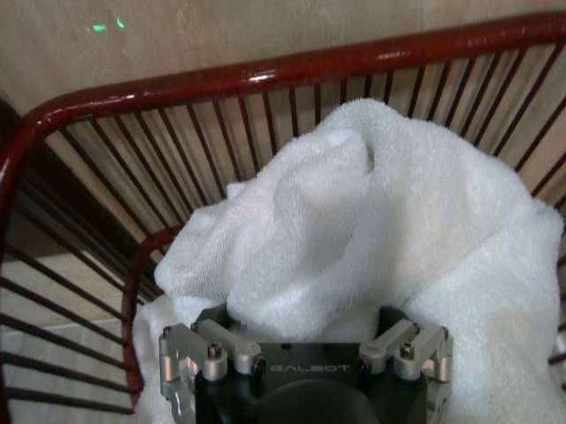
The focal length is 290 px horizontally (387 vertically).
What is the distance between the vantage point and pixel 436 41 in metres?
0.172

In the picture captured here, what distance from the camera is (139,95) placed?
0.193 metres
